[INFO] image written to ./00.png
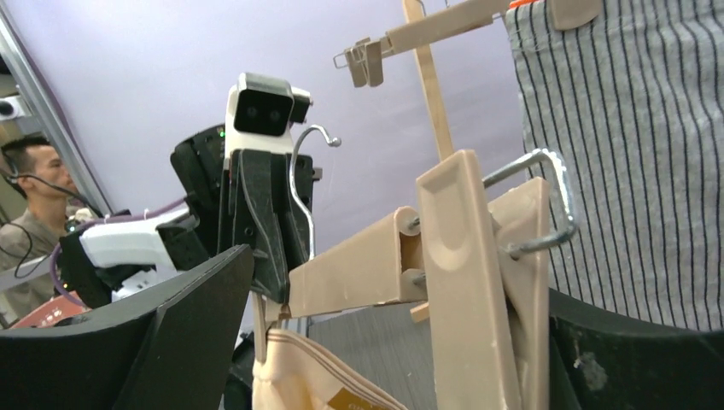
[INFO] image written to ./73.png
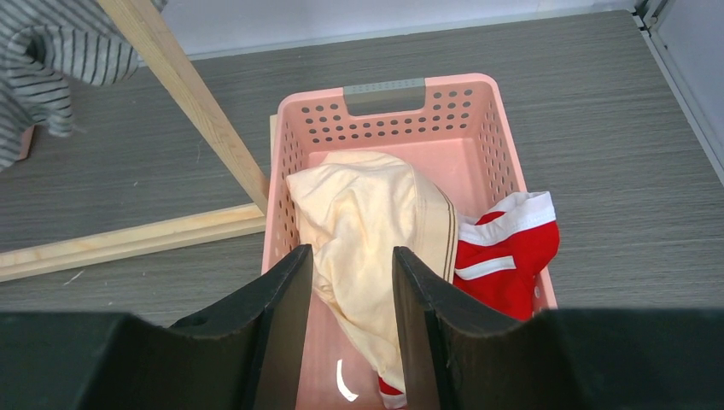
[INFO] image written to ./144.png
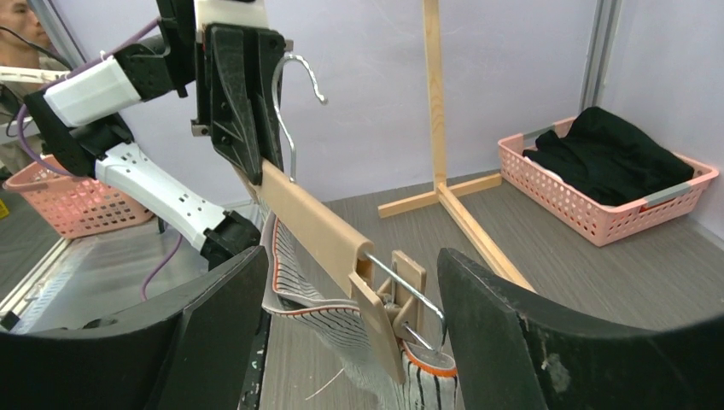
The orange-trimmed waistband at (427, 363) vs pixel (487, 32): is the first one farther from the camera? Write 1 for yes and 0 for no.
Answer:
0
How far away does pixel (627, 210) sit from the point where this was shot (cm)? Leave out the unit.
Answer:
54.8
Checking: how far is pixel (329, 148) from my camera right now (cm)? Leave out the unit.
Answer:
85.2
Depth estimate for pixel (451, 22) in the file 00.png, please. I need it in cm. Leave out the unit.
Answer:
46.8
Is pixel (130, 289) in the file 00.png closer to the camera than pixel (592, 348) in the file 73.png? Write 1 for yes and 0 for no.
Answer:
0
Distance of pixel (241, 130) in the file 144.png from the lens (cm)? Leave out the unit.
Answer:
28.9
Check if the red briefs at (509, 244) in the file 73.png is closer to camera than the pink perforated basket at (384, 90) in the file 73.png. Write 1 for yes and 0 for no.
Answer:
1
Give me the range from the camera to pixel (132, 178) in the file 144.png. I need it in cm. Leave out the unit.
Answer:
53.6
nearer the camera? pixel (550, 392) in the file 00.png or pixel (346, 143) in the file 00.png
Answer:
pixel (550, 392) in the file 00.png
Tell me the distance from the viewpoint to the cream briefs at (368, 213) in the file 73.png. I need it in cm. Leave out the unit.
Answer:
29.3
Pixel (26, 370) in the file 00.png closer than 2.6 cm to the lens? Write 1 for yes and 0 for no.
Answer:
0
